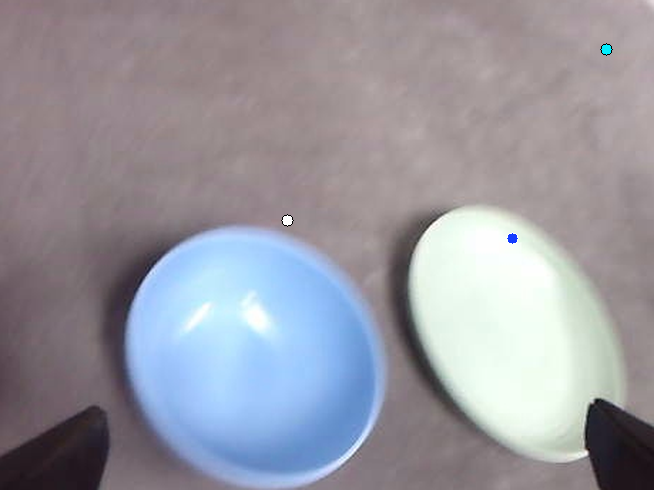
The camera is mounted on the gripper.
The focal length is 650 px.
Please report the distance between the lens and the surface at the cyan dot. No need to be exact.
The surface at the cyan dot appears at a camera distance of 0.86 m.
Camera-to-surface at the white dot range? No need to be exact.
The depth at the surface at the white dot is 0.44 m.
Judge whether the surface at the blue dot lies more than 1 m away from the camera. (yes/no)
no
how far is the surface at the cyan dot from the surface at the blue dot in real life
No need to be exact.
The actual distance between the surface at the blue dot and the surface at the cyan dot is close to 0.47 m.
